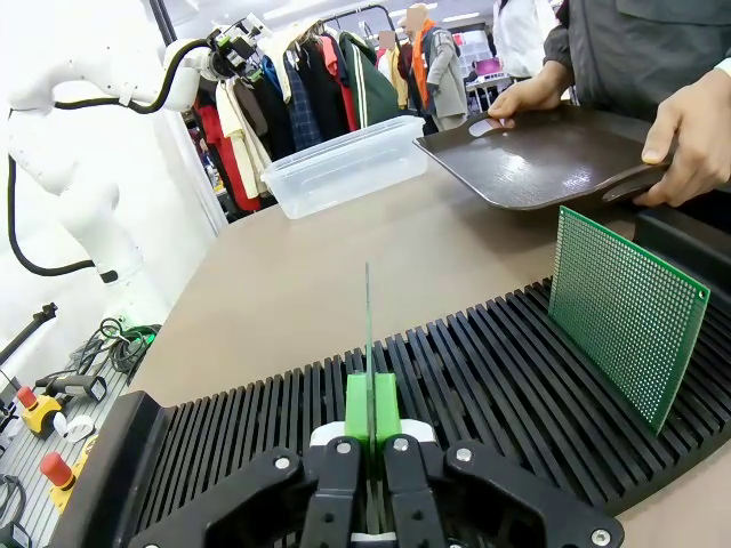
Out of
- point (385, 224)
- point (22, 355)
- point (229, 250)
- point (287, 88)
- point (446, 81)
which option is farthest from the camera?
point (446, 81)

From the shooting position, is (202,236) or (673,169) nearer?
(673,169)

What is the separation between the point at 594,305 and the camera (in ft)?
0.67

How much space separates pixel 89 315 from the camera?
4.500ft

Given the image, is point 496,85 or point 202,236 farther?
point 496,85

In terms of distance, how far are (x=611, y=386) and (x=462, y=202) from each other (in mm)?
412

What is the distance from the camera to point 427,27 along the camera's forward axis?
2.90 metres

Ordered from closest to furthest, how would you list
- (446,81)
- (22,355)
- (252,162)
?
1. (22,355)
2. (252,162)
3. (446,81)

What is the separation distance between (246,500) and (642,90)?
578 mm

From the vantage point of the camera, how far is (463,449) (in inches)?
4.30

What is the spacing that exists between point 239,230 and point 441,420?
76.1 centimetres

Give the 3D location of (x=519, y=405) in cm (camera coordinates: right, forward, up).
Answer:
(8.1, 20.0, -6.4)

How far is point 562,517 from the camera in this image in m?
0.08

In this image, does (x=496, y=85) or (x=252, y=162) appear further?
(x=496, y=85)

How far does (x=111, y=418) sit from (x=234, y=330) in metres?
0.19

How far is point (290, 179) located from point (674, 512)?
0.72 metres

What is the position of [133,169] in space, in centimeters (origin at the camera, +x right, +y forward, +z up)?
(-111.7, 170.8, 54.8)

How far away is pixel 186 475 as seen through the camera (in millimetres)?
225

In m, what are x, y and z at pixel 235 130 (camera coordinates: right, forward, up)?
(-0.619, 1.805, 0.729)

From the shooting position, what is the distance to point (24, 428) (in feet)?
2.13

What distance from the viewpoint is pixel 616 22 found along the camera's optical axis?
15.41 inches

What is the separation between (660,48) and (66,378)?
1.16 m

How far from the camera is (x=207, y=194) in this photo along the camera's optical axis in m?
2.14
